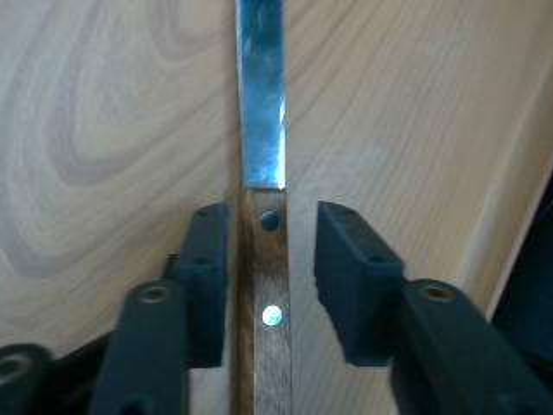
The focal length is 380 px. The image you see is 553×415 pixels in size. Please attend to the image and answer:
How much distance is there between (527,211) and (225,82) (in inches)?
4.96

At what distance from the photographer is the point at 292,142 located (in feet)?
0.404

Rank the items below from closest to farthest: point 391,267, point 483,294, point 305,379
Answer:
1. point 391,267
2. point 305,379
3. point 483,294

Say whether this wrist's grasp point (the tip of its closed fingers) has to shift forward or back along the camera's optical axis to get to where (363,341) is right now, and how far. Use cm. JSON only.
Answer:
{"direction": "back", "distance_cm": 3.6}

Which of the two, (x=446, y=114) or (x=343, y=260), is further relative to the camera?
(x=446, y=114)

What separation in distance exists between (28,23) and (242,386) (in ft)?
0.376

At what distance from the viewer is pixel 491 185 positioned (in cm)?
16.0

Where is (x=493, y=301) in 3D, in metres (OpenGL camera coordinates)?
(0.080, -0.035, -0.145)

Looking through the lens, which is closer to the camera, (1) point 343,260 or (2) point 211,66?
(1) point 343,260

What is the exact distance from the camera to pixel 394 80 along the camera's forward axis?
0.140 metres

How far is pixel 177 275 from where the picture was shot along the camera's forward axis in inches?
2.70

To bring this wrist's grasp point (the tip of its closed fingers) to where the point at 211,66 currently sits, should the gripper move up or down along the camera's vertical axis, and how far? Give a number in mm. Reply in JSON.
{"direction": "up", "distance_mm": 50}

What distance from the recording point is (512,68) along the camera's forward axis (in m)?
0.166

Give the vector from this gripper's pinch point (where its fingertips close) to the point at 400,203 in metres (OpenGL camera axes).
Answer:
(0.045, 0.009, -0.027)

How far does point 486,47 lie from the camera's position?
0.160 meters

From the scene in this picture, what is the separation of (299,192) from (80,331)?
7.7 centimetres

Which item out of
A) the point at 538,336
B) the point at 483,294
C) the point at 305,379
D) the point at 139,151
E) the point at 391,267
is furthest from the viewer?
the point at 538,336

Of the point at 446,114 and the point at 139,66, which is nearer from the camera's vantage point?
the point at 139,66

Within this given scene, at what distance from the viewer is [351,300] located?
78 mm

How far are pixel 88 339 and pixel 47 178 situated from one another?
0.148ft

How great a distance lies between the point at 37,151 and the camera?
0.093m

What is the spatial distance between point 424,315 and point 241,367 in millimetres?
58

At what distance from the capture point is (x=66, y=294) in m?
0.096

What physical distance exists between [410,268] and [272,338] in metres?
0.071

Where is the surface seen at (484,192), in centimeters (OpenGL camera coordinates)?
(8.3, 0.6, -15.8)

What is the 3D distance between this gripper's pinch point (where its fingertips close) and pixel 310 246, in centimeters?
1.7

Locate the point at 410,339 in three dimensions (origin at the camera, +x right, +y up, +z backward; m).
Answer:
(0.023, -0.023, -0.067)
